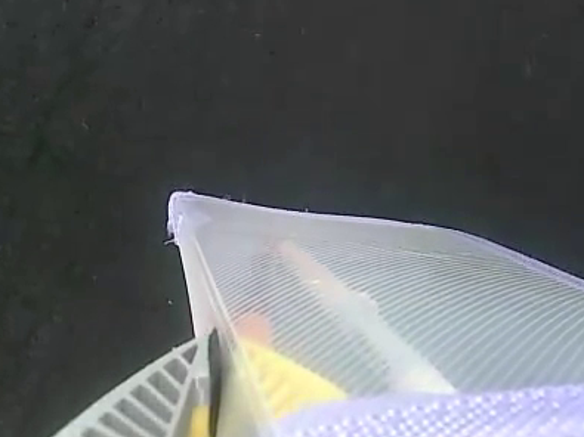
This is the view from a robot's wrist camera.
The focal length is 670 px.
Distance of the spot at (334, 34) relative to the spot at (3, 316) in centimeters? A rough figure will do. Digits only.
17
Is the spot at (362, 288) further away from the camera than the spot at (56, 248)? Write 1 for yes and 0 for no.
0
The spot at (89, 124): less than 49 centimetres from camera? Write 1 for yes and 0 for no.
1
